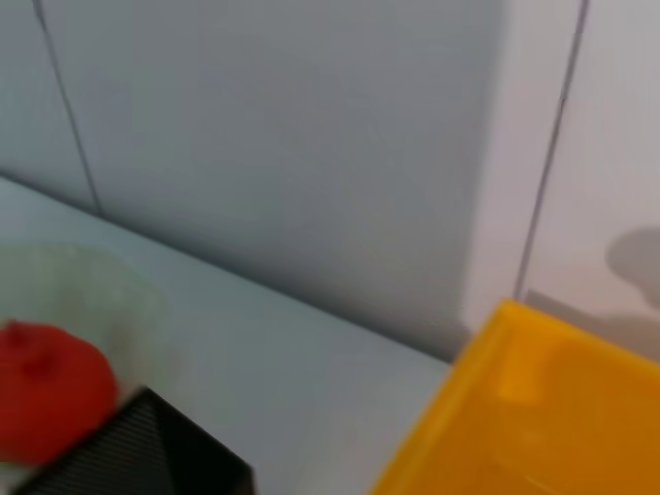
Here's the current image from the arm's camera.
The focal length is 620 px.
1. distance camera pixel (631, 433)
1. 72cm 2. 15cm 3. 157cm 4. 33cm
4
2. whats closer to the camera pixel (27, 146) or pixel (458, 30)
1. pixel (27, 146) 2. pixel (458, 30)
2
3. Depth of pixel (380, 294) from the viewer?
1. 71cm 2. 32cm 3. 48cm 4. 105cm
3
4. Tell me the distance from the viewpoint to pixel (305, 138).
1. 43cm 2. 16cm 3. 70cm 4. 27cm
1
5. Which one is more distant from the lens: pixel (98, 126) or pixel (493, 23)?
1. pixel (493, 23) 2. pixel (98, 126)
2
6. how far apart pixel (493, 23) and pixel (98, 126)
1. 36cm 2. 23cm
1
